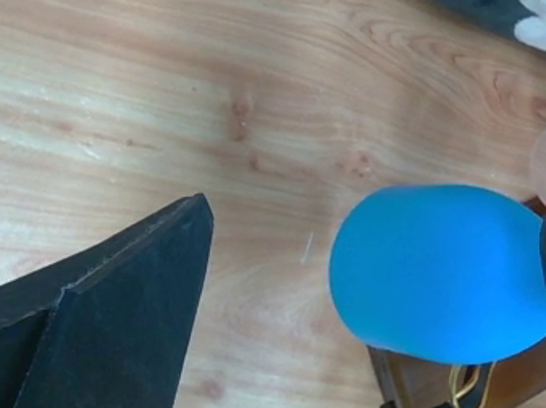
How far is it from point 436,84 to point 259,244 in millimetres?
176

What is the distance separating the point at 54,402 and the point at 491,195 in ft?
0.65

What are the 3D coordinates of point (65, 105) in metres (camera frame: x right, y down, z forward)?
(-0.119, -0.058, 0.385)

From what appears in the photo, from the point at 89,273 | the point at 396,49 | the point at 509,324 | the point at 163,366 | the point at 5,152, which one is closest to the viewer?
the point at 89,273

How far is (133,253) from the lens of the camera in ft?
0.37

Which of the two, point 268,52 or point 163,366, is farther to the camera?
point 268,52

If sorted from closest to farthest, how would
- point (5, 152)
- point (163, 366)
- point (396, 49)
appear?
1. point (163, 366)
2. point (5, 152)
3. point (396, 49)

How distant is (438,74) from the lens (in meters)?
0.45

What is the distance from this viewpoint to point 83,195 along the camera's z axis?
38.8 cm

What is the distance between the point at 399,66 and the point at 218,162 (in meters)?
0.15

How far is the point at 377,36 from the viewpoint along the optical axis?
0.44 meters

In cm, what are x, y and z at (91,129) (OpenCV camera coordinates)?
(-10.5, -4.5, 38.9)

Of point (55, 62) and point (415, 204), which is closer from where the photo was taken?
point (415, 204)

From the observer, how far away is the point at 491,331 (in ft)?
0.76

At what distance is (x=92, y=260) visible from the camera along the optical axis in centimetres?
11.1

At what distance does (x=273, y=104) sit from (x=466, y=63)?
0.16m

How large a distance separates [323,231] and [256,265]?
0.05m

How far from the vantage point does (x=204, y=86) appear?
40.7 centimetres

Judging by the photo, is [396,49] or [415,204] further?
[396,49]

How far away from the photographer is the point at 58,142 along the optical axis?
1.259 ft

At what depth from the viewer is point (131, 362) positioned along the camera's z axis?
0.11 metres

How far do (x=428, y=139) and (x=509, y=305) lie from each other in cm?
24.3

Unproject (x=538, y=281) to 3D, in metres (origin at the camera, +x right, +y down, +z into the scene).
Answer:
(0.097, 0.029, 0.222)
